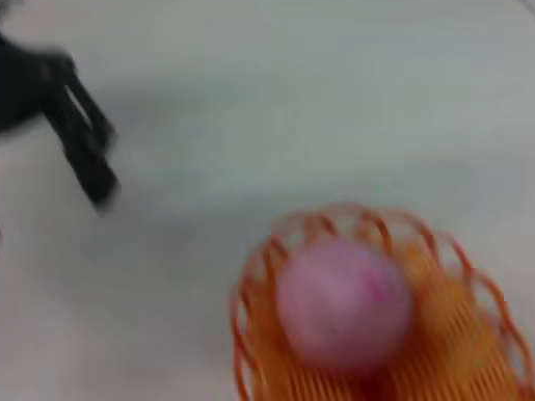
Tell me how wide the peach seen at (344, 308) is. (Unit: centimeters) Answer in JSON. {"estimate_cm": 6.1}
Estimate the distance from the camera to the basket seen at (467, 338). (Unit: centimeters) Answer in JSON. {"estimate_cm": 29.6}
